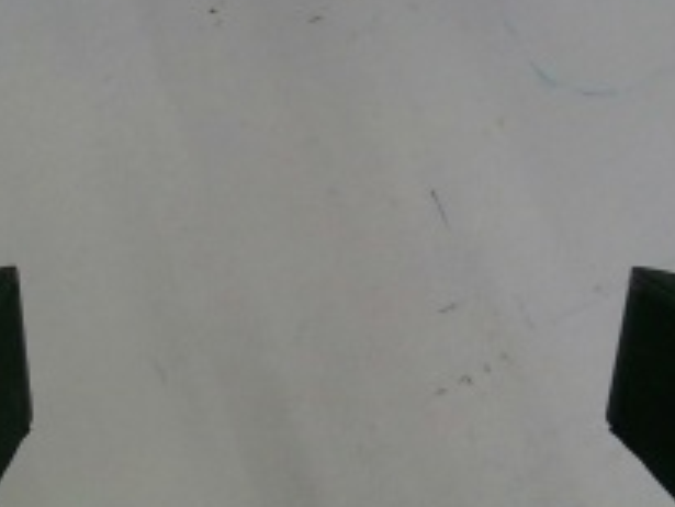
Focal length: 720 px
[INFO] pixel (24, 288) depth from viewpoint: 245 millimetres
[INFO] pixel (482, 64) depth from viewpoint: 300 millimetres
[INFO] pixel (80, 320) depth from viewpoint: 247 millimetres
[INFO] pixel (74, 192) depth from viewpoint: 255 millimetres
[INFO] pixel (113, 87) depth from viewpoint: 265 millimetres
